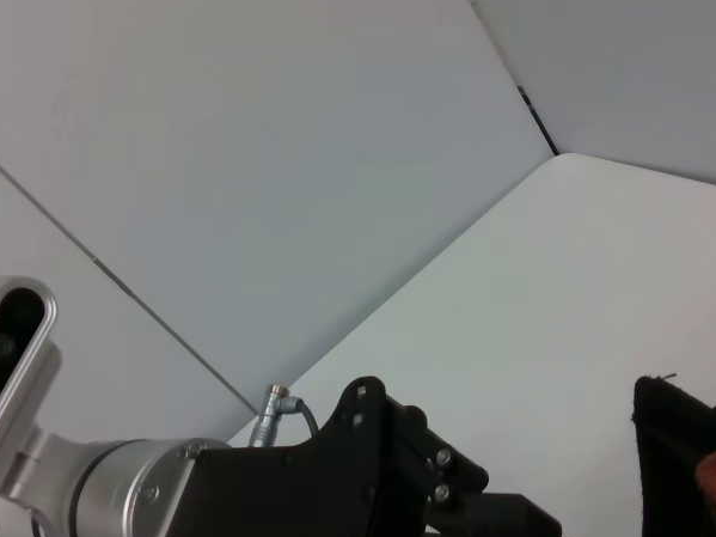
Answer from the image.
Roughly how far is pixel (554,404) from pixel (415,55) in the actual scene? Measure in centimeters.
34.8 cm
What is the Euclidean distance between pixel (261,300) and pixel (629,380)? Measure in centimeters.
About 35.0 cm.
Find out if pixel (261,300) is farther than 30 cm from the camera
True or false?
True.
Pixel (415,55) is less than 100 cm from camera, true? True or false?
True.
